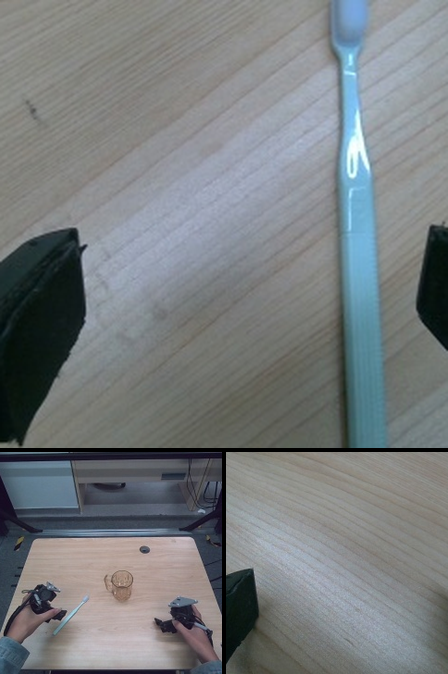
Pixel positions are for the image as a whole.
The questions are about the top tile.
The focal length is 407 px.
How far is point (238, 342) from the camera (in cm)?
15.3
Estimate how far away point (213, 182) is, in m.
0.16
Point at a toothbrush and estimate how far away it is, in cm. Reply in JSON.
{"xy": [357, 280], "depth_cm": 14.9}
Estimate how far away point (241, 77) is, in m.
0.17
